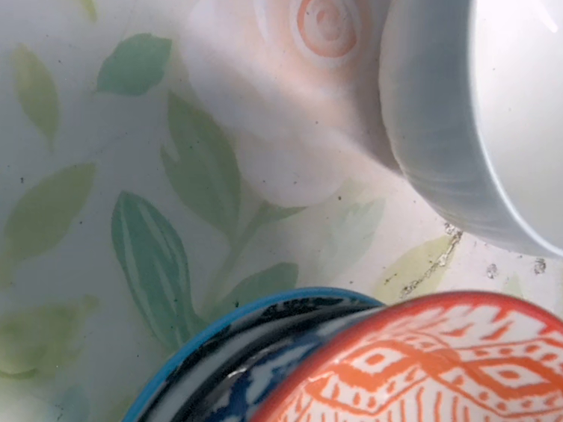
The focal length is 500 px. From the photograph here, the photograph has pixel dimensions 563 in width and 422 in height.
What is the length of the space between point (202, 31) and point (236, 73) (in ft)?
0.06

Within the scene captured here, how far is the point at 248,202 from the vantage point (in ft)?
0.60

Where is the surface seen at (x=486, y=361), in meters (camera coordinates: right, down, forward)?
(0.049, 0.036, 0.135)

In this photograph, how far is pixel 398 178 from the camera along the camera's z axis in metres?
0.22

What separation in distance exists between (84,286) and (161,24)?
3.21 inches

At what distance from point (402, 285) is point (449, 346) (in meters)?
0.09

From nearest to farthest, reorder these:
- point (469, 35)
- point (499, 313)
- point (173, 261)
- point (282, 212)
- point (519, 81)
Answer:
point (499, 313) → point (469, 35) → point (173, 261) → point (282, 212) → point (519, 81)

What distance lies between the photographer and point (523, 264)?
0.867 ft

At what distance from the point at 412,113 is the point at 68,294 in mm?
116

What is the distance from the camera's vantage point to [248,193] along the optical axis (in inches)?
7.21

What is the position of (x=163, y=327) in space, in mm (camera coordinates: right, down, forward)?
(-41, 38, 166)

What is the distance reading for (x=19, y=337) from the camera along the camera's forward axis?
0.460 feet

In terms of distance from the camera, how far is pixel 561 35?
0.23 metres

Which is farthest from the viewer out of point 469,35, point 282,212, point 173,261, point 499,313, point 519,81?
point 519,81

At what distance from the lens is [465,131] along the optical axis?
150mm

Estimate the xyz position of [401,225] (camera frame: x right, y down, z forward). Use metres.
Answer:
(0.046, 0.007, 0.222)

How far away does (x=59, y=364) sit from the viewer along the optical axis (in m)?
0.15

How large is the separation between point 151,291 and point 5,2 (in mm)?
92

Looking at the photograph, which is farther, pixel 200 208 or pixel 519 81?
pixel 519 81

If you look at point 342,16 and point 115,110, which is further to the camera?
point 342,16

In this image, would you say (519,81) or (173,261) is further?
(519,81)

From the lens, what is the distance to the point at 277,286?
191 millimetres

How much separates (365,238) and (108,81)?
0.11 meters
